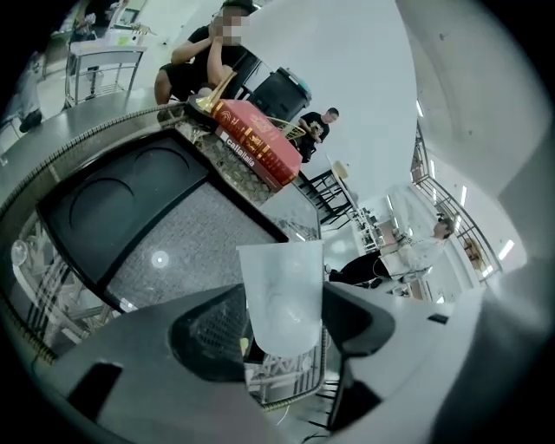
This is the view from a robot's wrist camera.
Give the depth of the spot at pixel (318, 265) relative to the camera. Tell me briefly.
I'd say 7.7 cm.

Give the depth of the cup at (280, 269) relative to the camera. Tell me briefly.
I'd say 7.4 cm.

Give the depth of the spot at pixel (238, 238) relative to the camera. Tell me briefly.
I'd say 21.4 cm.

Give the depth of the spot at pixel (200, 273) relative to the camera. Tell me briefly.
I'd say 14.7 cm.

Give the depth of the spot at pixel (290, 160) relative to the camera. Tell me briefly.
I'd say 34.8 cm.

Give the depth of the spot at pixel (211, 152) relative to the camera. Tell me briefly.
I'd say 27.3 cm.

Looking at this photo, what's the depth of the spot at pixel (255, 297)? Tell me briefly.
7.6 cm or so.

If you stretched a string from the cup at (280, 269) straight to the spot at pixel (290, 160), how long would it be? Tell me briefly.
Best guess: 34.0 cm.

